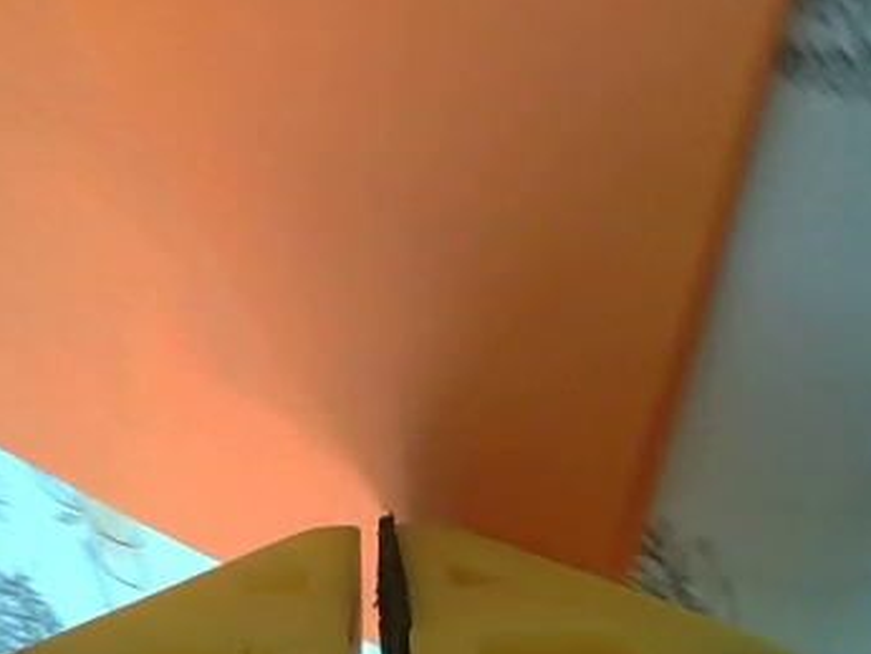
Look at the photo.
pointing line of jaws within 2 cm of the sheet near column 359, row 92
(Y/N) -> N
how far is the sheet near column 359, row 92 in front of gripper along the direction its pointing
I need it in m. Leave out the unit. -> 0.012
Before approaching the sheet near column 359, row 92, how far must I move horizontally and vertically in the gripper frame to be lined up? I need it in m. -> 0.002 to the left; 0.043 up
